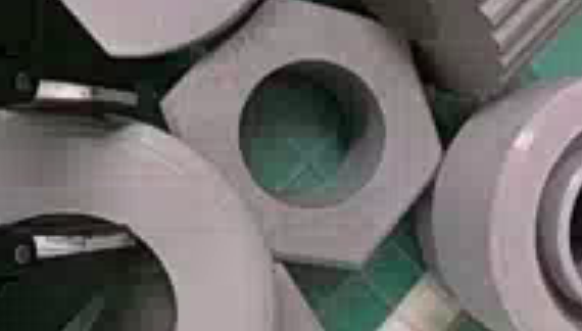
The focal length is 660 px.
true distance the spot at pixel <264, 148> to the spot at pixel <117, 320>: 0.087 meters
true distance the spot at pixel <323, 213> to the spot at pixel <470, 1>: 0.085 meters
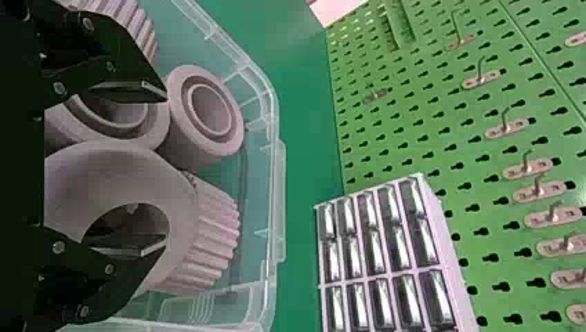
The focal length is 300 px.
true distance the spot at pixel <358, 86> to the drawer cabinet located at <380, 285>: 0.639 meters
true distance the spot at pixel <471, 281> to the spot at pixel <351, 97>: 0.595 meters
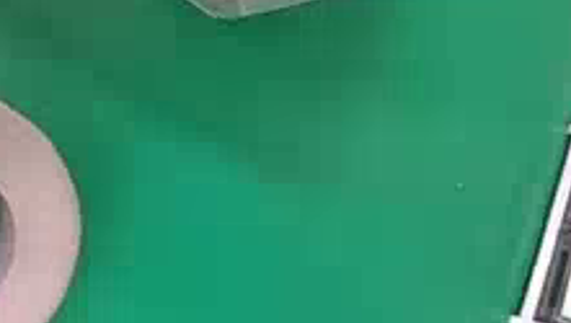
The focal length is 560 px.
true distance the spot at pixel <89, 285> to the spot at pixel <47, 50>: 0.108 meters
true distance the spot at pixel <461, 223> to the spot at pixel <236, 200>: 0.187 meters
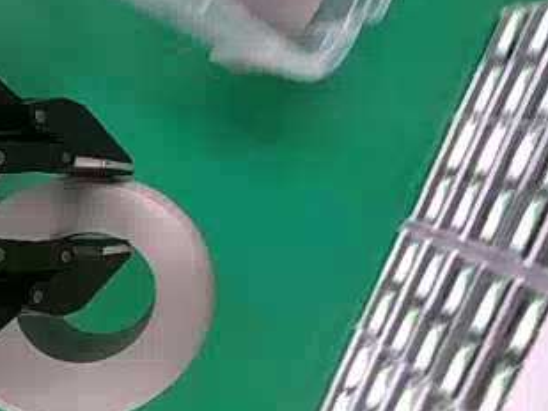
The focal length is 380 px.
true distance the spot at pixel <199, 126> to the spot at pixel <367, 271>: 0.318 meters
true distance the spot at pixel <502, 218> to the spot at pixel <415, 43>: 0.242 meters
